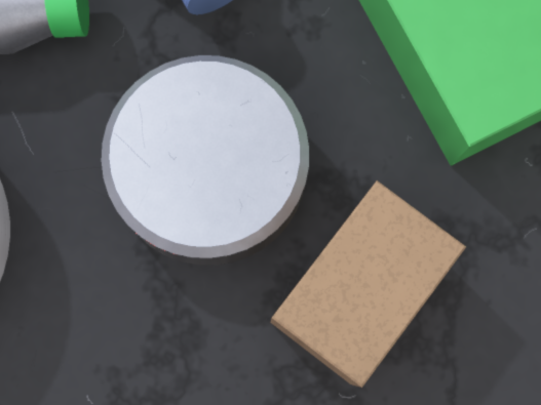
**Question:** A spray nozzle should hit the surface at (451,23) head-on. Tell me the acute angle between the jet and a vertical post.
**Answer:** roughly 0°

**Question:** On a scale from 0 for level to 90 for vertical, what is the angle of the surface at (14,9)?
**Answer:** roughly 37°

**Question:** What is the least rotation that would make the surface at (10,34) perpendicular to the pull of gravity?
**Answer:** roughly 66°

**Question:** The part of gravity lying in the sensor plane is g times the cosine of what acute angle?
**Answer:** roughly 79°

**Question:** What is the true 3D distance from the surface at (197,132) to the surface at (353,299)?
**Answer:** roughly 9cm

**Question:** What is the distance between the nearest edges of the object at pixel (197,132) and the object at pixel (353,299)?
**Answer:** roughly 2cm

